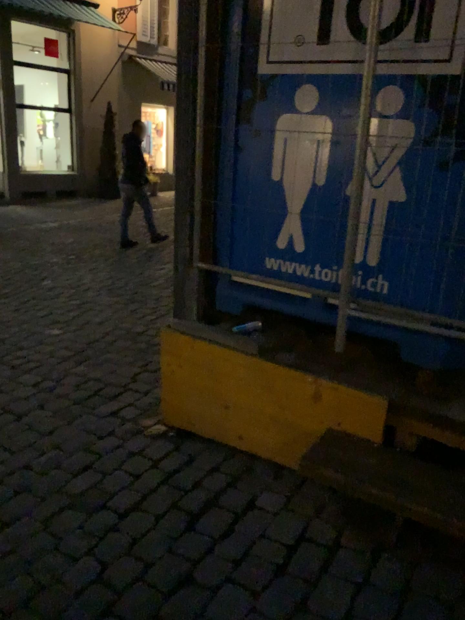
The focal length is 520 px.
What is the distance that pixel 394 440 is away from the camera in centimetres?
197

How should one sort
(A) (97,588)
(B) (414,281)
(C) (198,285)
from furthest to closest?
(C) (198,285)
(B) (414,281)
(A) (97,588)

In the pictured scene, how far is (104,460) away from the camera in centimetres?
230

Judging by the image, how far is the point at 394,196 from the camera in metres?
1.87

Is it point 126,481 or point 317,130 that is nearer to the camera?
point 317,130

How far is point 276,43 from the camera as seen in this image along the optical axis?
1.98 meters

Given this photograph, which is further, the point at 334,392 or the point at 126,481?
the point at 126,481

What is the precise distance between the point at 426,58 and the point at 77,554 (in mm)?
2040

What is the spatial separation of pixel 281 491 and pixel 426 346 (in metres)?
0.80

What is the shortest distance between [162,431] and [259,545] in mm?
878

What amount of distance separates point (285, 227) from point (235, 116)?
20.1 inches

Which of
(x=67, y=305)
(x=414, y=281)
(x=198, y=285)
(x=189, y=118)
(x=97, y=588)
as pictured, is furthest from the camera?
(x=67, y=305)

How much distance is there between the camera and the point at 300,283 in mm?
2154

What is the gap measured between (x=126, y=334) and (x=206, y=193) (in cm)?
176

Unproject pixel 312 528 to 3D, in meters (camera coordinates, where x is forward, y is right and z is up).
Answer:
(1.86, 0.29, -0.80)

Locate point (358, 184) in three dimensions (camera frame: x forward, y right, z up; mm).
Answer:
(1908, 467, 439)

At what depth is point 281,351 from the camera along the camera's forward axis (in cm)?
224

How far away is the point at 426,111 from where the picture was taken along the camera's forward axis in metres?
1.74

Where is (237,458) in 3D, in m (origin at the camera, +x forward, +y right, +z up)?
(2.28, 0.03, -0.68)

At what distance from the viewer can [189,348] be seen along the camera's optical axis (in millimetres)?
2373

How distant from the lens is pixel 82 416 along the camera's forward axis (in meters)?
2.68

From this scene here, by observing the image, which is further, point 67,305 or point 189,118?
point 67,305

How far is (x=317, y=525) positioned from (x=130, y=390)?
4.80 ft
